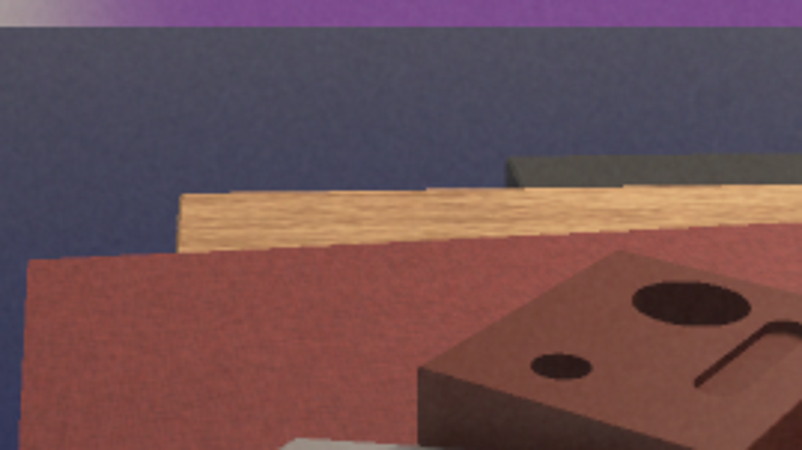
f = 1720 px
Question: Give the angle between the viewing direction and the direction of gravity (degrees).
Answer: 70

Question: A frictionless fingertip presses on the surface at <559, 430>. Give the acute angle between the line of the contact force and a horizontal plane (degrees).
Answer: 0

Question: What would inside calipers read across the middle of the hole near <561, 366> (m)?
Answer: 0.023

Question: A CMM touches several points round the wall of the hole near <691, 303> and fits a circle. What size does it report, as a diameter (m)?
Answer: 0.049

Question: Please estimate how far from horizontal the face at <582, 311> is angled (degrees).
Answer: 0

